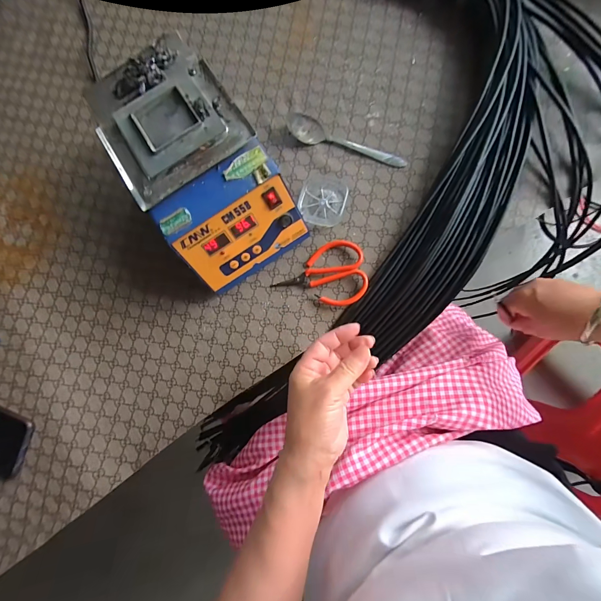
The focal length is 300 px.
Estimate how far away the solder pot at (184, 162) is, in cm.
34.9
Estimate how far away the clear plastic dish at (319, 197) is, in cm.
38.9
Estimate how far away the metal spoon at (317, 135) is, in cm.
39.3
